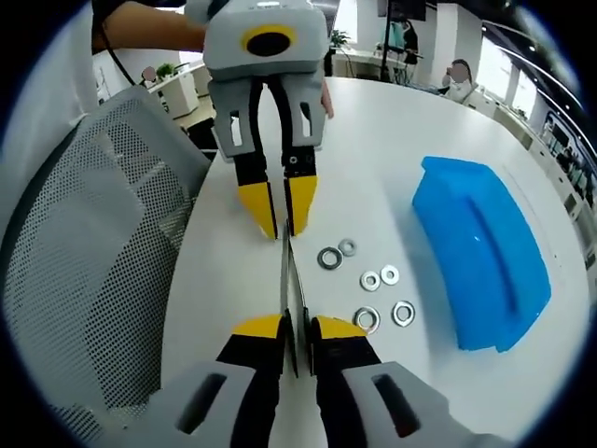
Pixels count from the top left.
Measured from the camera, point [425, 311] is 11.7 cm away.
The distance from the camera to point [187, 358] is 10.2 cm.
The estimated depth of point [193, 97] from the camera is 236.5 cm.
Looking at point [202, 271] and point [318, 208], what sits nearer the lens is point [202, 271].
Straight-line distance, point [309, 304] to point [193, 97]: 359.3 cm.
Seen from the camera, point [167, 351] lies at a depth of 10.3 cm.
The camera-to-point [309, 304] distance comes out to 12.8 cm.
